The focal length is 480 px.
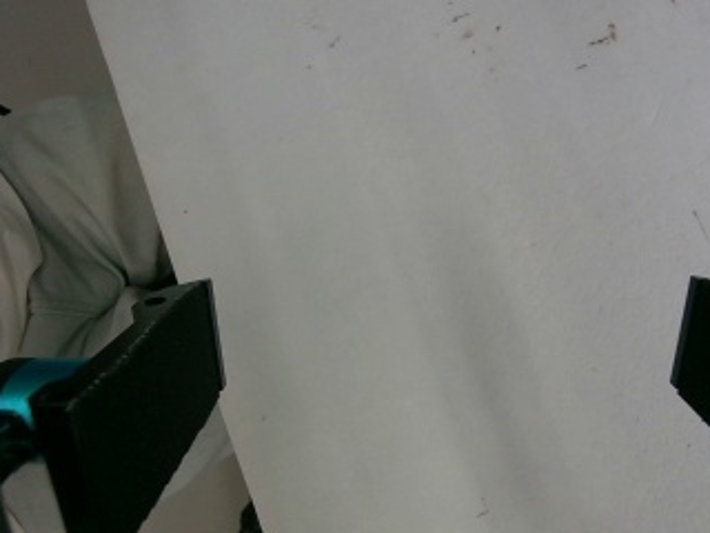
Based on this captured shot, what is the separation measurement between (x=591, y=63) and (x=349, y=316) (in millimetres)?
166

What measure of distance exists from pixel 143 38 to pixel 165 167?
0.08 meters

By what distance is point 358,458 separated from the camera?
0.23m

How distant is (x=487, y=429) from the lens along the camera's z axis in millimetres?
212

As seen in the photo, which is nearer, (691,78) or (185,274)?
(691,78)

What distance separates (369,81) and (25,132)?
33.8 centimetres

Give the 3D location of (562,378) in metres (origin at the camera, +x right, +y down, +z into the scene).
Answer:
(0.092, 0.050, 0.206)

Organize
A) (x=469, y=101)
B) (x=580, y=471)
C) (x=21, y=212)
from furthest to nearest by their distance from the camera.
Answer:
(x=21, y=212) > (x=469, y=101) > (x=580, y=471)

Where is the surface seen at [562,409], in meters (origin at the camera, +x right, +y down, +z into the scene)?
(0.091, 0.063, 0.205)

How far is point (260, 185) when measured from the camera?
0.25 metres

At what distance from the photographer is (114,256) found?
44.5 cm

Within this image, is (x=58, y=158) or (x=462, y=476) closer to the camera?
(x=462, y=476)

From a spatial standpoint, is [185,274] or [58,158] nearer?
[185,274]

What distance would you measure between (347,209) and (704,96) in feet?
0.56

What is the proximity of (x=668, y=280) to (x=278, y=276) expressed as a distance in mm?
181

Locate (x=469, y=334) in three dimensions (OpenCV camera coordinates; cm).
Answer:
(5.3, 3.1, 21.8)

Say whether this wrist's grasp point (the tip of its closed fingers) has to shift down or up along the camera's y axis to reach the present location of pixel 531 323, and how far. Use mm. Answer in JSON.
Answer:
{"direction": "down", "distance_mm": 19}

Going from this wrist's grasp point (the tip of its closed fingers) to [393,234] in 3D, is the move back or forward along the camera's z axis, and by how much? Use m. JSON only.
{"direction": "forward", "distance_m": 0.121}

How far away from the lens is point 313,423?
23.2cm

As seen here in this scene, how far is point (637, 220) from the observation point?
206 millimetres

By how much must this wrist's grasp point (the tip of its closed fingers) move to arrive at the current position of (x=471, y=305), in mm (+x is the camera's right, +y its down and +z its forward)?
(36, 12, 108)

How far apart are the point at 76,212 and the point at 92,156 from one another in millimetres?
48

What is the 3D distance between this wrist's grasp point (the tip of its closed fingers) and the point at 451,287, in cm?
11.5

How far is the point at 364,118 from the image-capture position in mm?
242

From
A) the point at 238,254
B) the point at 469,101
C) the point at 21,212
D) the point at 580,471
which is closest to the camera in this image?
the point at 580,471

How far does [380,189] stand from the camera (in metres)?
0.24

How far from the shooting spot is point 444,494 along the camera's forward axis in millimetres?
214
